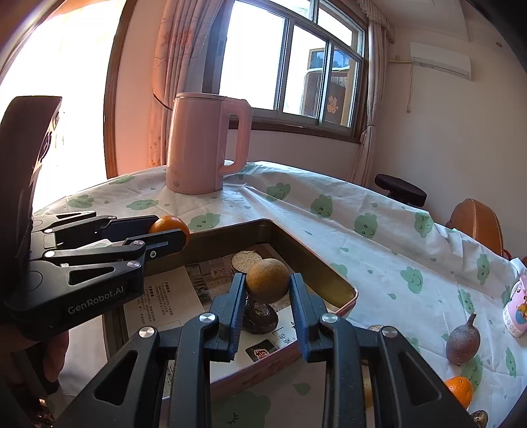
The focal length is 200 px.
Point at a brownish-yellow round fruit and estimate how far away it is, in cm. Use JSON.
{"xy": [267, 277], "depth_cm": 10.9}
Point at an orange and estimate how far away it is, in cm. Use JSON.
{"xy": [169, 222], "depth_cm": 15.6}
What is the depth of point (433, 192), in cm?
168.2
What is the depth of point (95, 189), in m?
0.325
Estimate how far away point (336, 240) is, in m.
0.310
